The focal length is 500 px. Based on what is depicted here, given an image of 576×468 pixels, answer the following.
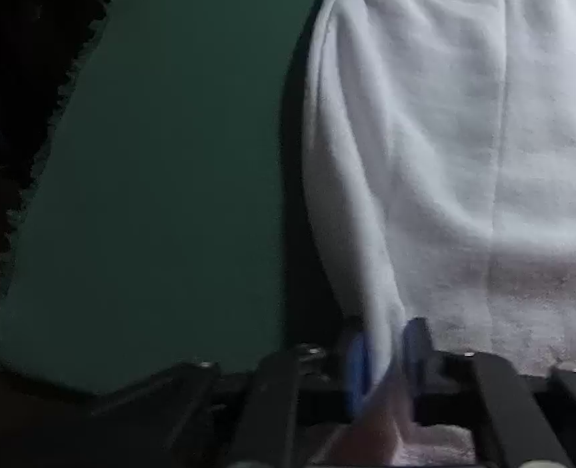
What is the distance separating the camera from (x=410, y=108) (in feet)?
0.688

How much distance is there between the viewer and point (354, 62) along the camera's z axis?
0.729 ft

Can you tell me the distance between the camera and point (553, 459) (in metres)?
0.060

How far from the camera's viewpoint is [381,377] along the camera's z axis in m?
0.145

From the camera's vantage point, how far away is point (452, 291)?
6.80 inches

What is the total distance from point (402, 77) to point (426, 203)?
6.7cm

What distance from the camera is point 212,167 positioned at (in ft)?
0.693

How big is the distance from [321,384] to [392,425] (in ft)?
0.176

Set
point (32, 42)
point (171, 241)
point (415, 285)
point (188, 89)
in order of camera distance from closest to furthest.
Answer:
point (415, 285) → point (171, 241) → point (188, 89) → point (32, 42)

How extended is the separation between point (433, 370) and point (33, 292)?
0.563 ft

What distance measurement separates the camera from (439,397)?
0.097m

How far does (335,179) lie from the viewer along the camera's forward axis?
0.621ft

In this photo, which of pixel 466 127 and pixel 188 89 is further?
pixel 188 89

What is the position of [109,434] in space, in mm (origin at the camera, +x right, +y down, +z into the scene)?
(-30, 32, 73)

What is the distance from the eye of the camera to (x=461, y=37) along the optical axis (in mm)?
225

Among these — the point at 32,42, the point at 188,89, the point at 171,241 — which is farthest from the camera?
the point at 32,42

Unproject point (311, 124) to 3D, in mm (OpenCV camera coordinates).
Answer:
(9, -46, 206)

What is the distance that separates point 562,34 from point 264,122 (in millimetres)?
162

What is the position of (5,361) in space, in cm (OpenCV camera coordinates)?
(-12.5, 5.4, 18.6)

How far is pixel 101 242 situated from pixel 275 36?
0.131 m

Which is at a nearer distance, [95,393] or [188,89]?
[95,393]

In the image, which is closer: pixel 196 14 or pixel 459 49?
pixel 459 49

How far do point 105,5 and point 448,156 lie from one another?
9.08 inches
